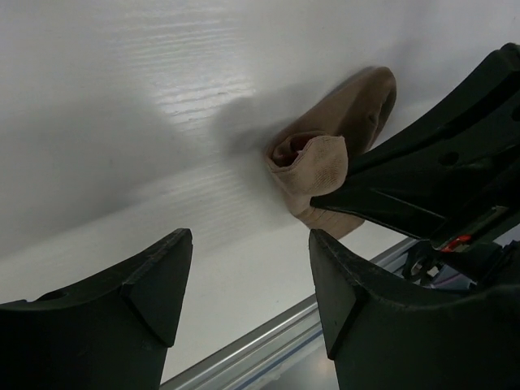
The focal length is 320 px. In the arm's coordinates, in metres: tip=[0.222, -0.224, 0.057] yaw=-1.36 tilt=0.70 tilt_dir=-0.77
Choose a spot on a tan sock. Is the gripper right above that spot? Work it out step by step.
Tan sock: at (307, 154)
Spot straight below the gripper: (202, 191)
Offset right in the picture ≈ 0.042 m
Offset up in the picture ≈ 0.028 m
Picture right, in the arm's axes = (cos(yaw), sin(yaw)) = (cos(-1.36), sin(-1.36)) = (0.209, -0.978)
Picture up, in the arm's axes = (-sin(yaw), cos(yaw)) = (0.978, 0.209)
Move = offset right × picture right + offset up × picture up = 0.042 × (0.209, -0.978) + 0.028 × (0.978, 0.209) = (0.036, -0.035) m
New position = tip + move = (0.222, -0.224) + (0.036, -0.035) = (0.258, -0.259) m
Length of the move = √(0.036² + (-0.035)²) = 0.050 m
Lined up (within 0.02 m)? 0.050 ≥ 0.02, so no
